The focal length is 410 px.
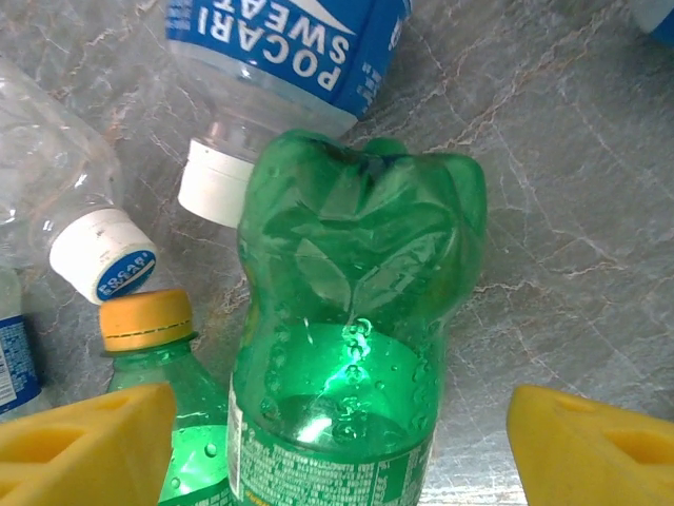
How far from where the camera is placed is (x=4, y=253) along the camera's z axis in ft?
0.51

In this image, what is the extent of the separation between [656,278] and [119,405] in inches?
5.64

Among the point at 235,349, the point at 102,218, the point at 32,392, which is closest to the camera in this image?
the point at 102,218

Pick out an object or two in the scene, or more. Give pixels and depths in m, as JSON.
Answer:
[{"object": "orange cap", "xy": [149, 327], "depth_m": 0.134}, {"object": "green bottle", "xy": [352, 348], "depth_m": 0.088}, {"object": "Pocari Sweat bottle", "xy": [285, 42], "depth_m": 0.092}]

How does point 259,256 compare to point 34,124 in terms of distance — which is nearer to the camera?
point 259,256

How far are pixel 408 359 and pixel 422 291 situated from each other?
1.7 centimetres

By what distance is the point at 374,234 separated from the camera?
82mm

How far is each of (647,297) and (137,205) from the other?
0.20 m

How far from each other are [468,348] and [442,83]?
89mm

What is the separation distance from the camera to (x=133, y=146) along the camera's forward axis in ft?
0.61

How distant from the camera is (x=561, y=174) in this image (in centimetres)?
12.7

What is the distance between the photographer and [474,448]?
141 mm

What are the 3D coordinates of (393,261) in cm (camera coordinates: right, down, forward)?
(1.0, 0.2, 8.2)

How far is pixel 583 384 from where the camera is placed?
128 millimetres

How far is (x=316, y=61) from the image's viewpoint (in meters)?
0.10

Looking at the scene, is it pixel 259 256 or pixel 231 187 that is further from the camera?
pixel 231 187

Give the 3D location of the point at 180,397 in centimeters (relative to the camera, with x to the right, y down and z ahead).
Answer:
(-5.3, 4.9, 13.5)

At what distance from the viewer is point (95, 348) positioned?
7.91 inches
